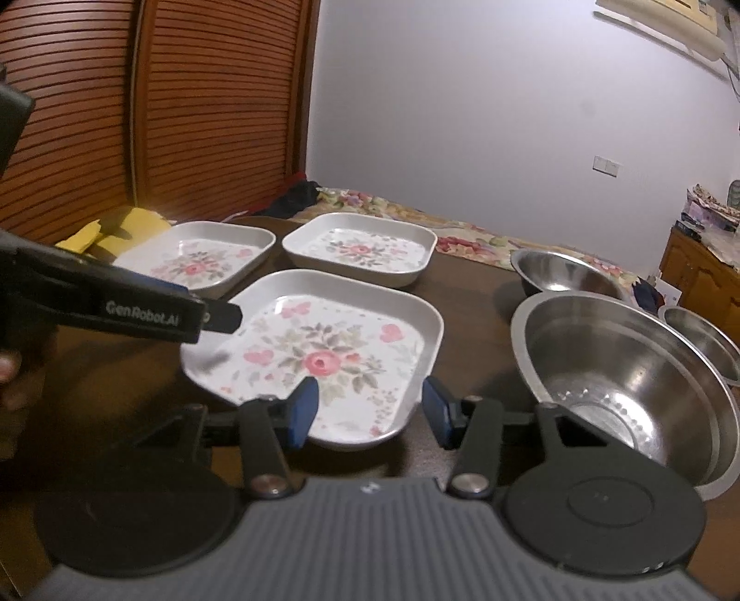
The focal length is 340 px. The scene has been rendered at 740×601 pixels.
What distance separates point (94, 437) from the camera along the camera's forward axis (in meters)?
0.14

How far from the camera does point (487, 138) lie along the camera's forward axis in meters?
1.73

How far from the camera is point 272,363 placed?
17.7cm

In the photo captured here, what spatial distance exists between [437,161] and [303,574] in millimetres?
2103

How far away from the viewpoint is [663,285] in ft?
4.60

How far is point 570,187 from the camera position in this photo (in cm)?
167.8

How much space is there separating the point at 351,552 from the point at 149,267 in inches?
13.20

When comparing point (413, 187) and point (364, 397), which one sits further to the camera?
point (413, 187)

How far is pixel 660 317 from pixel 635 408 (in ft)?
0.42

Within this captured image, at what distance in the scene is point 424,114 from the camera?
1.79 meters

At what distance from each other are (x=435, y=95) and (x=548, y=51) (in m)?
0.76

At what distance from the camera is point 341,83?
1.86m

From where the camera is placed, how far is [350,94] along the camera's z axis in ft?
6.16

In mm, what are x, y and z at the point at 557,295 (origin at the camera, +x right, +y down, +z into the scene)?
(124, -5, 206)

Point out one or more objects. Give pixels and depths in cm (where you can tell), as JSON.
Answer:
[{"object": "large bowl", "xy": [615, 375], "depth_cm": 20.6}, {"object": "small bowl", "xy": [703, 333]}]

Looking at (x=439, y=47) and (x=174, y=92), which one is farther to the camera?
(x=439, y=47)

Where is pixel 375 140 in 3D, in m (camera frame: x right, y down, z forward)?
(0.020, -1.021, 1.972)

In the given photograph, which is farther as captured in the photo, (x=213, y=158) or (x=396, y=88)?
(x=396, y=88)
